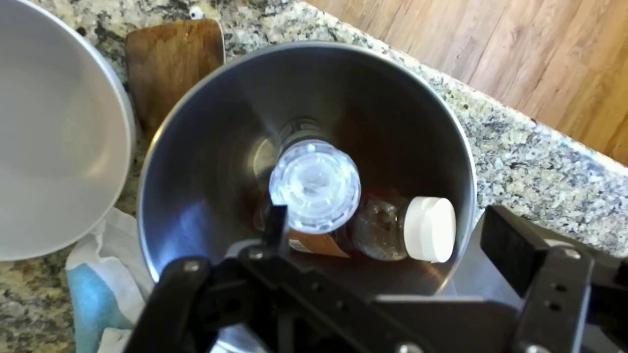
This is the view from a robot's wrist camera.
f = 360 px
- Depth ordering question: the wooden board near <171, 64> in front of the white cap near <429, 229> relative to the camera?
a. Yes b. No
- b
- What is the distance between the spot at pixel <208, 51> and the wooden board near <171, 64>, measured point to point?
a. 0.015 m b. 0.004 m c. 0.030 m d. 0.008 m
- c
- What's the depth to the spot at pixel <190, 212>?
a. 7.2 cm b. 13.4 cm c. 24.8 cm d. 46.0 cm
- c
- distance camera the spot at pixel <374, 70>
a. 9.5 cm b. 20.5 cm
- b
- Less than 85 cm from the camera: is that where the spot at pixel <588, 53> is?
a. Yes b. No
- b
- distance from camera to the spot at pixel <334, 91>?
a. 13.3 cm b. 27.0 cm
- b
